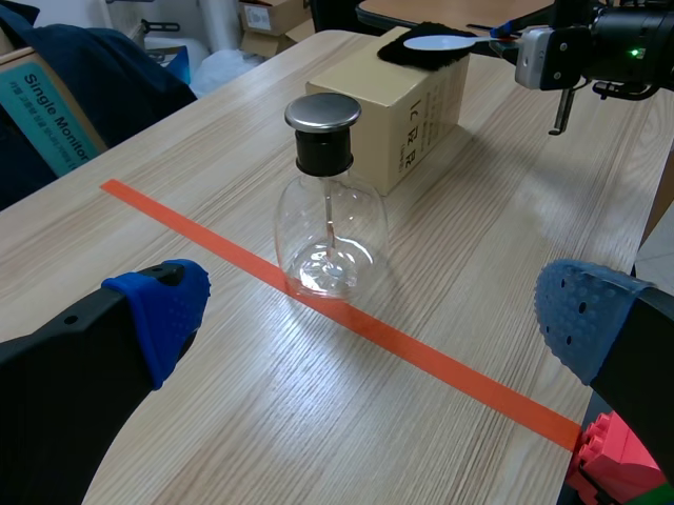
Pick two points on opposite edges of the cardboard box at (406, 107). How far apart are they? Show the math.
Actual size: about 13.0 cm
Opposite edges: (368, 45), (431, 148)
Size in the image = sqrt((431 - 368)^2 + (148 - 45)^2) = 121 px
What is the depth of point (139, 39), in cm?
215.1
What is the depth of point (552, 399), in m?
0.28
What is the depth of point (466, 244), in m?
0.39
